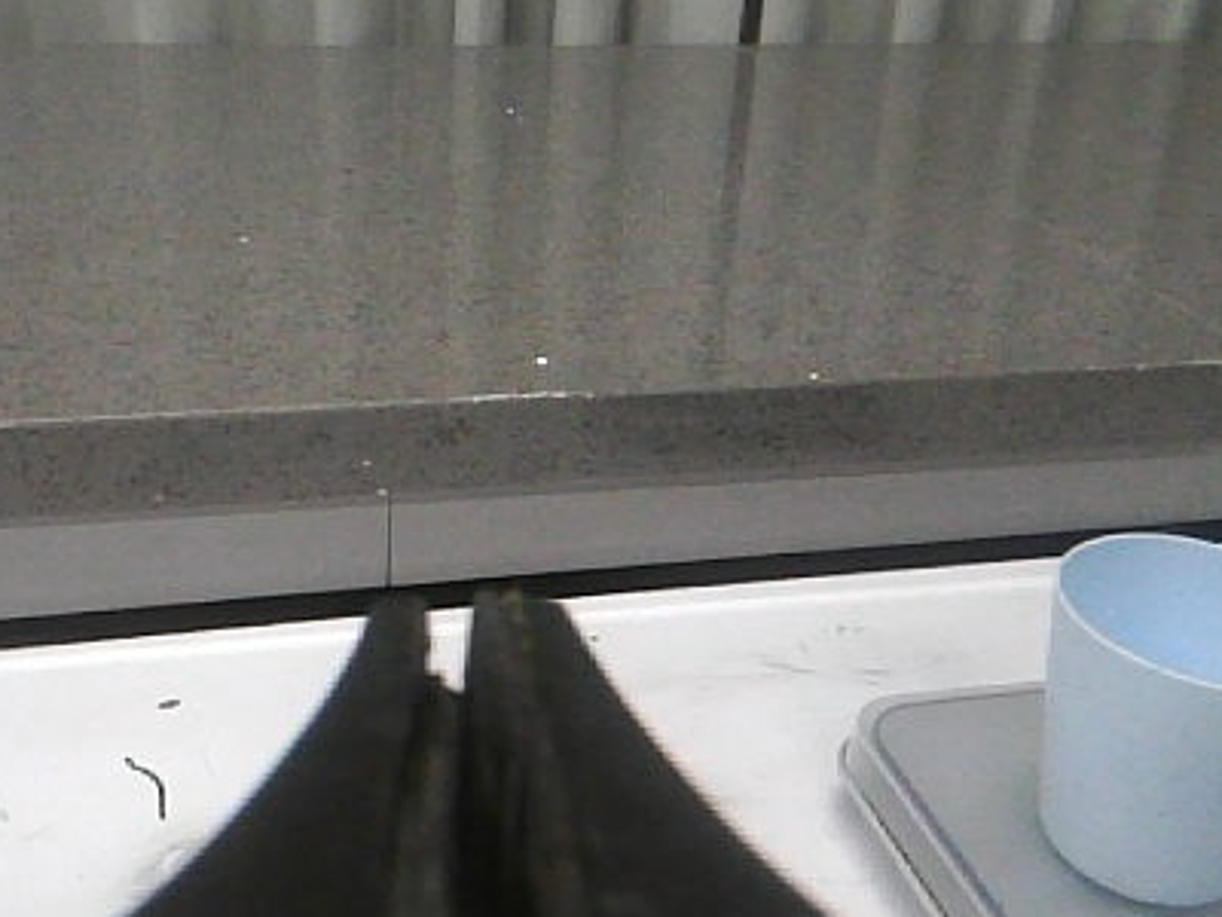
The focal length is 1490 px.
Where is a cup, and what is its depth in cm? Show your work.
Pixel: (1177, 615)
Edge pixels: (1170, 902), (1215, 544)
Size in pixels = √((1215 - 1170)² + (902 - 544)²) = 361 px
Physical size ≈ 10.1 cm
Distance = focal length · physical size / size in pixels = 1490 · 10.1 / 361 = 41.7 cm
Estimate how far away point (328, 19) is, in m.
1.139
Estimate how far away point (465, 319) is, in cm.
64.6
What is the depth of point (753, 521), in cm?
63.1
